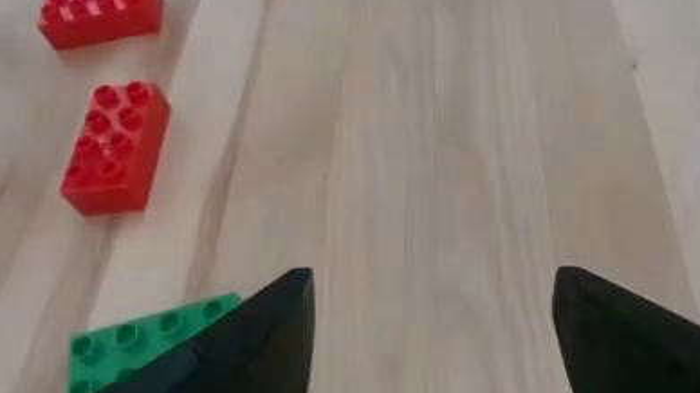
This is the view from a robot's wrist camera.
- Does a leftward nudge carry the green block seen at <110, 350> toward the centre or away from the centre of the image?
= away from the centre
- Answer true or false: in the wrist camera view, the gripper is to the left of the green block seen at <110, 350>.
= false
